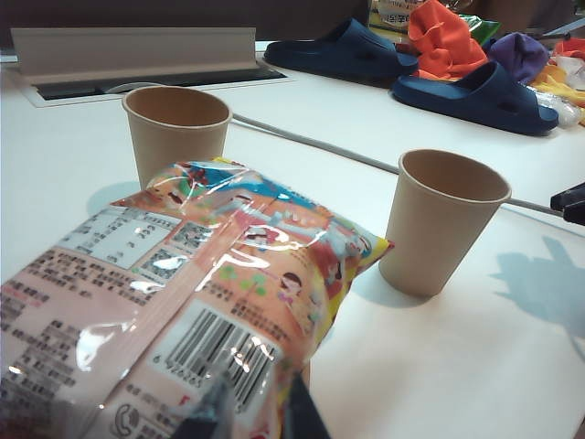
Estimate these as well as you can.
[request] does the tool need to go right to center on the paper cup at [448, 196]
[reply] yes
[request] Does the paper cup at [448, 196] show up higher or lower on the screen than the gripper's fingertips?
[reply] higher
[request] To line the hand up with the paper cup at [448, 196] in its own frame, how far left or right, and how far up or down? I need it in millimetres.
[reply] right: 99 millimeters, down: 31 millimeters
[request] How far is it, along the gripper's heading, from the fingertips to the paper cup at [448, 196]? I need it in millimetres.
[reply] 167 millimeters
